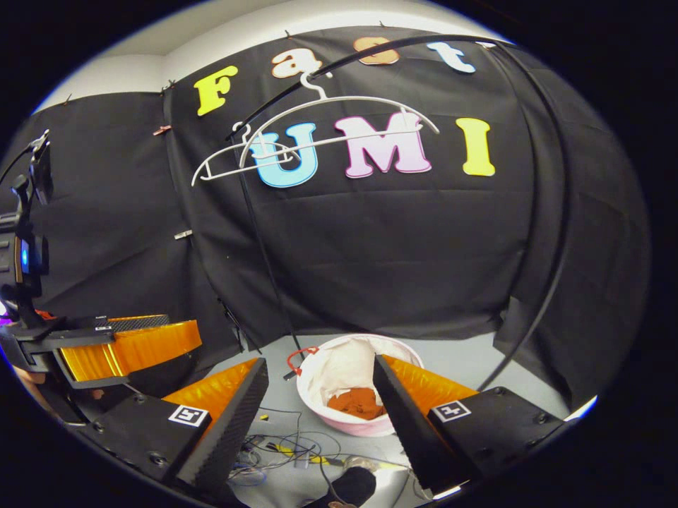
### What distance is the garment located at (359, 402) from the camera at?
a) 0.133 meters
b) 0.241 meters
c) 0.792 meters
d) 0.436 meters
c

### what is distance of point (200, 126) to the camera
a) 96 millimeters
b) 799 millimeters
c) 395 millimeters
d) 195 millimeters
b

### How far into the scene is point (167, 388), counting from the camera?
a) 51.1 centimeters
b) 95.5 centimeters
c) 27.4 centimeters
b

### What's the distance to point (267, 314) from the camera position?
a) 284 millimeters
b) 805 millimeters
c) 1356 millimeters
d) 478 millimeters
c

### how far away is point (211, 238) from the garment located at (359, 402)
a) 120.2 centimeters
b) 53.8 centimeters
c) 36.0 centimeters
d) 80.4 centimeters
a

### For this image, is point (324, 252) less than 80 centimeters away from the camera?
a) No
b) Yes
a

